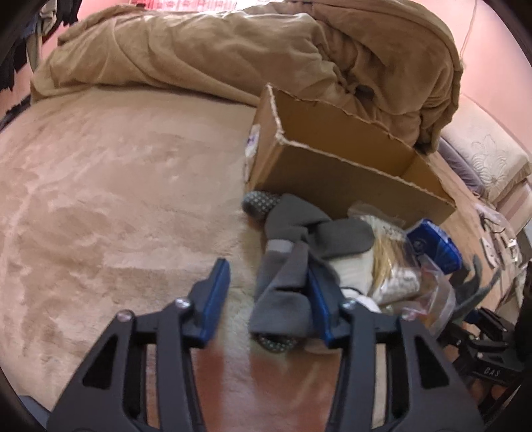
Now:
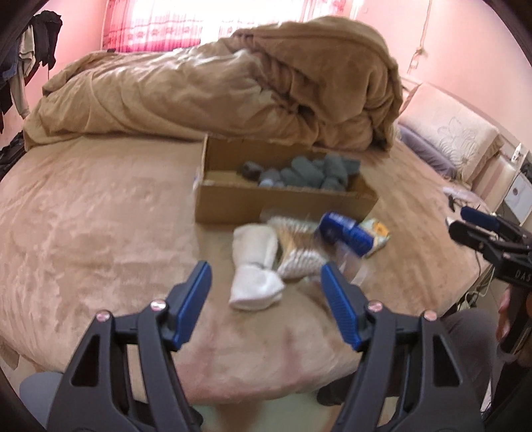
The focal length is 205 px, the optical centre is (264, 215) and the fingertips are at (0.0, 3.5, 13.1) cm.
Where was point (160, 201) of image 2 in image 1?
[189, 168]
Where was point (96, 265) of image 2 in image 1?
[76, 263]
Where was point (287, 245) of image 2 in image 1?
[381, 258]
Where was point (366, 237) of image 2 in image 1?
[458, 255]
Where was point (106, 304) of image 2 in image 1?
[89, 335]
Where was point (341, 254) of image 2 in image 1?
[430, 274]
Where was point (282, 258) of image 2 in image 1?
[377, 277]
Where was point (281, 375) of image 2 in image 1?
out of view
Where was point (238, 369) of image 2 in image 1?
out of view
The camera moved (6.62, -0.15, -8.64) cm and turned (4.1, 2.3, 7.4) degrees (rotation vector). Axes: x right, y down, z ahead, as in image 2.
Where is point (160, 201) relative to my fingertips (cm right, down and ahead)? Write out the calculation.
In image 1: (189, 168)
Lens distortion: too large to triangulate
Estimated depth ≈ 25.9 cm
Right of the camera ≈ -14.5 cm
Down from the camera ≈ -2.0 cm
From the fingertips = (right, down, depth) − fingertips = (-14.5, -2.0, 25.9) − (0.0, 3.5, 13.1) = (-14.5, -5.5, 12.8) cm
Between the fingers? no
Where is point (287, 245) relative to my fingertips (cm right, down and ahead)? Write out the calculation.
In image 1: (381, 258)
Lens distortion: too large to triangulate
Estimated depth ≈ 21.7 cm
Right of the camera = (x − centre x) × depth ÷ focal length = (287 − 264) × 21.7 ÷ 205 = 2.4 cm
Down from the camera = (y − centre y) × depth ÷ focal length = (245 − 215) × 21.7 ÷ 205 = 3.2 cm
From the fingertips = (right, down, depth) − fingertips = (2.4, 3.2, 21.7) − (0.0, 3.5, 13.1) = (2.4, -0.3, 8.6) cm
Between the fingers? no
